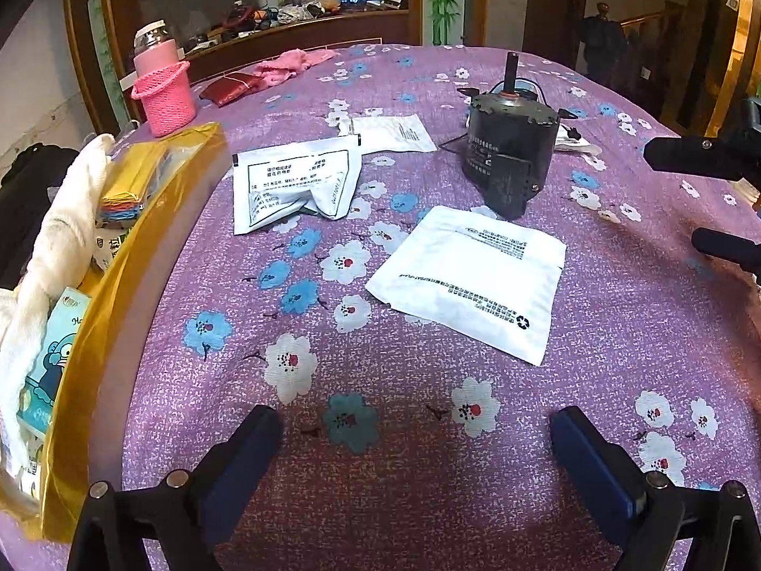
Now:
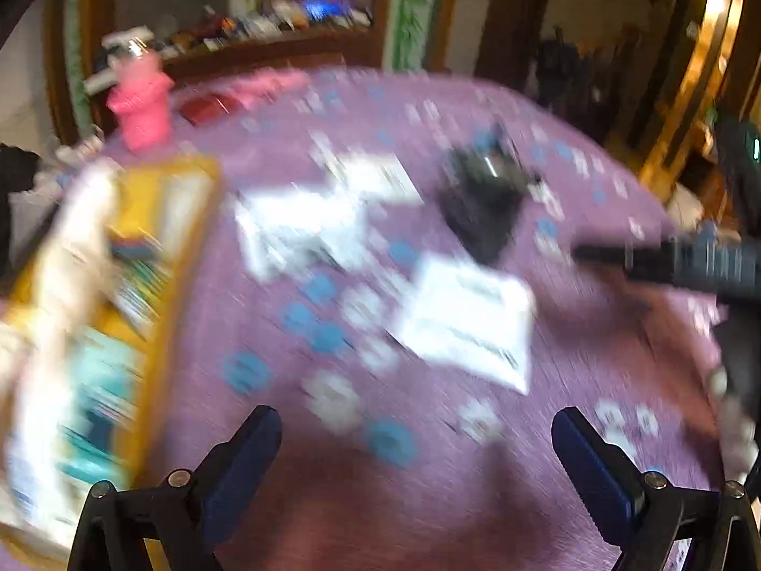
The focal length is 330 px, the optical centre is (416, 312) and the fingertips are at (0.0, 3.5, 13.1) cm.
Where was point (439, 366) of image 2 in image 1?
[427, 328]
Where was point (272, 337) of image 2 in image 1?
[242, 296]
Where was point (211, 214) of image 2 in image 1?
[208, 178]
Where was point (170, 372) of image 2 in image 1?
[136, 330]
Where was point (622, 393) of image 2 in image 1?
[674, 382]
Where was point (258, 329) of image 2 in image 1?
[231, 288]
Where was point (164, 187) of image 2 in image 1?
[161, 154]
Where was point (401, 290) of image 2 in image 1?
[396, 242]
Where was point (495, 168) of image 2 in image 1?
[510, 101]
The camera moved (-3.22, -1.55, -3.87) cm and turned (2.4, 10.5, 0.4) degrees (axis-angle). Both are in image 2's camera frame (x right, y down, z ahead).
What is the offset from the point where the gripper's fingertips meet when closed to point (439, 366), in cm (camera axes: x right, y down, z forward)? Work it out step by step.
Match in image 1: (427, 328)
Lens distortion: small
With the camera's turn undone = (427, 328) rotated by (-2.4, -10.5, -0.4) degrees = (366, 342)
Shift in x = 366 − 439 = -73 px
Pixels from centre = 366 − 416 = -50 px
Depth = (focal length × move right − pixels from centre × move ahead) / shift = (330 × (-3.22) − (-50) × (-3.87)) / (-73) = (-1062.6 − 193.5) / (-73) = -1256.1 / (-73) = 17.2 cm
Right of the camera = (x − centre x) × depth / focal length = (439 − 416) × 17.2 / 330 = 1.2 cm
Down from the camera = (y − centre y) × depth / focal length = (366 − 312) × 17.2 / 330 = 2.8 cm
From the fingertips = (right, down, depth) − fingertips = (1.2, 2.8, 17.2) − (0.0, 3.5, 13.1) = (1.2, -0.7, 4.1) cm
Between the fingers? no
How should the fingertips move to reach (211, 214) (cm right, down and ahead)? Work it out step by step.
Match in image 1: (208, 178)
Lens distortion: too large to triangulate
Estimated depth ≈ 20.3 cm
Right of the camera ≈ -15.2 cm
Down from the camera ≈ -7.3 cm
From the fingertips = (right, down, depth) − fingertips = (-15.2, -7.3, 20.3) − (0.0, 3.5, 13.1) = (-15.2, -10.8, 7.2) cm
Between the fingers? no
